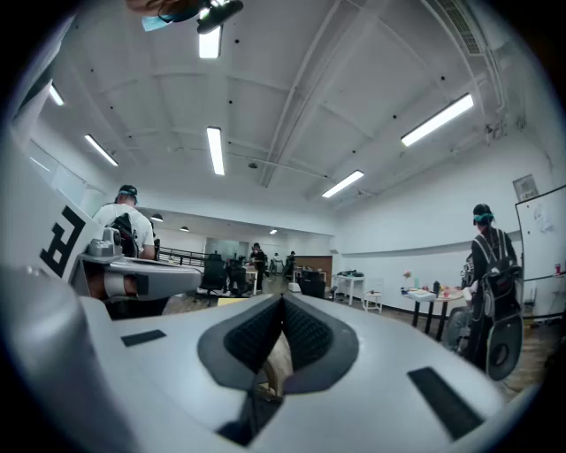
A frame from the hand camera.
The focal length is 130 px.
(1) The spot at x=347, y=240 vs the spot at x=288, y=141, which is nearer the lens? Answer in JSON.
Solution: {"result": "spot at x=288, y=141"}
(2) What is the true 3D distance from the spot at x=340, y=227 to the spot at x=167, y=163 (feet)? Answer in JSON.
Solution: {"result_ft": 20.0}
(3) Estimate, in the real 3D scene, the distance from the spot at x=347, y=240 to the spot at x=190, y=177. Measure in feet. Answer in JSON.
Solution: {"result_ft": 17.4}
